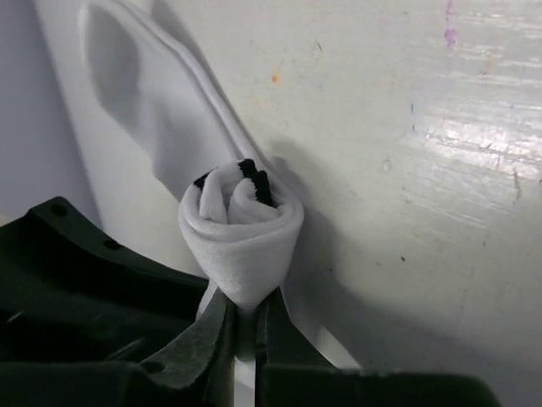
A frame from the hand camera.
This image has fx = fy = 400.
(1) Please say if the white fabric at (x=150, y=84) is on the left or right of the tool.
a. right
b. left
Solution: b. left
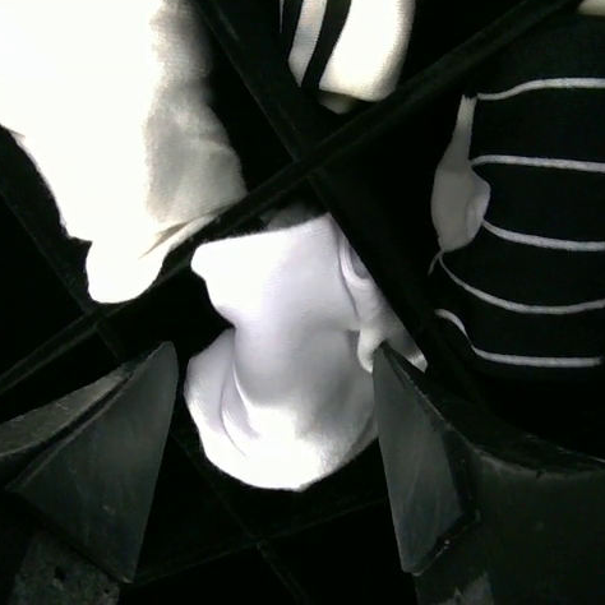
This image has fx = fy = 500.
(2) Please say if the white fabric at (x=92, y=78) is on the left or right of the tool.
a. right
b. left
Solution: b. left
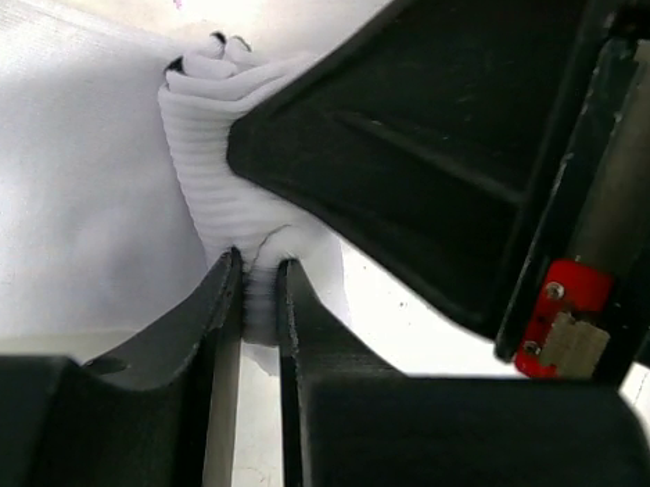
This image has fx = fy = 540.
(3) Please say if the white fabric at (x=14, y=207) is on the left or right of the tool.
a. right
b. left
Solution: b. left
